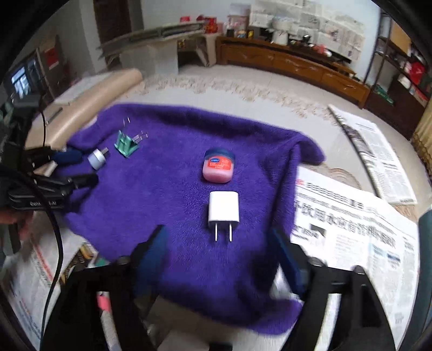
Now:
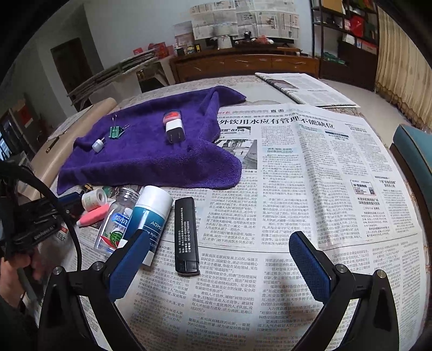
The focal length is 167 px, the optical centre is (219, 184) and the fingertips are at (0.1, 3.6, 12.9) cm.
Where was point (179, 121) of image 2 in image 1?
[235, 201]
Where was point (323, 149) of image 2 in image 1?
[377, 287]
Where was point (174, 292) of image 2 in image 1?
out of view
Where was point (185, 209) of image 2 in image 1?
out of view
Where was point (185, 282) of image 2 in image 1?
out of view
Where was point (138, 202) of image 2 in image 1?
out of view
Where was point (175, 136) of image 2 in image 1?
[223, 226]
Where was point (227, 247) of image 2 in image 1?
out of view
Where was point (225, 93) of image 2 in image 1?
[306, 148]
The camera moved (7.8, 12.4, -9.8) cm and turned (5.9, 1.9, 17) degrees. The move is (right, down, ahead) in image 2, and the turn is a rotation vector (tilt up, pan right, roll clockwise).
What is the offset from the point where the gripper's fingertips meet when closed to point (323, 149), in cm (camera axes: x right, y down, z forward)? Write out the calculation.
Same point in image 1: (377, 287)
Lens distortion: too large to triangulate
Depth ≈ 19.7 cm
Right of the camera ≈ 14.6 cm
Down from the camera ≈ -4.8 cm
Offset = (right, down, depth) - fingertips = (14.6, -4.8, 19.7) - (0.1, 3.6, 12.9) = (14.5, -8.4, 6.8) cm
Would closing now pinch that exact spot? no
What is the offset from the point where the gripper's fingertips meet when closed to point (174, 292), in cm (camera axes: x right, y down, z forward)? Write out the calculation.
Same point in image 1: out of view, so can't triangulate
Depth ≈ 12.3 cm
Right of the camera ≈ -4.1 cm
Down from the camera ≈ 9.6 cm
Offset = (right, down, depth) - fingertips = (-4.1, 9.6, 12.3) - (0.1, 3.6, 12.9) = (-4.2, 6.0, -0.6) cm
Would closing now pinch that exact spot? no
